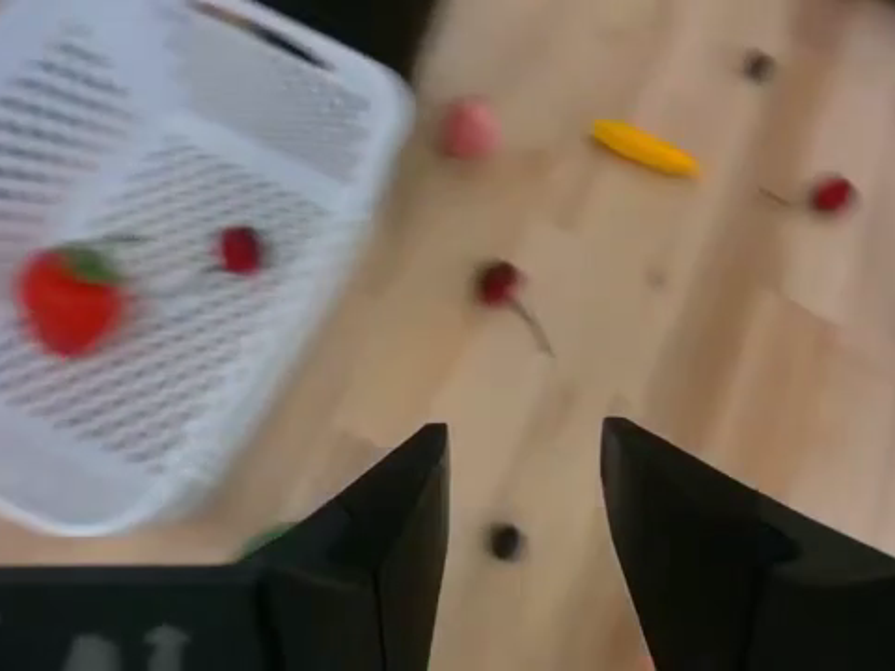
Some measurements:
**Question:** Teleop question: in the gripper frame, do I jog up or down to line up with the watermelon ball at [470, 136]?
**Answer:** up

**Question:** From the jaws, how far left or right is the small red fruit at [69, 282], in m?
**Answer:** 0.17 metres left

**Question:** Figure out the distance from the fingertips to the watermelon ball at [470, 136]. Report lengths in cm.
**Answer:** approximately 24 centimetres

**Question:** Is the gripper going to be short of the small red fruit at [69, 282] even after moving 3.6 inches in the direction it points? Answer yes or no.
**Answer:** yes

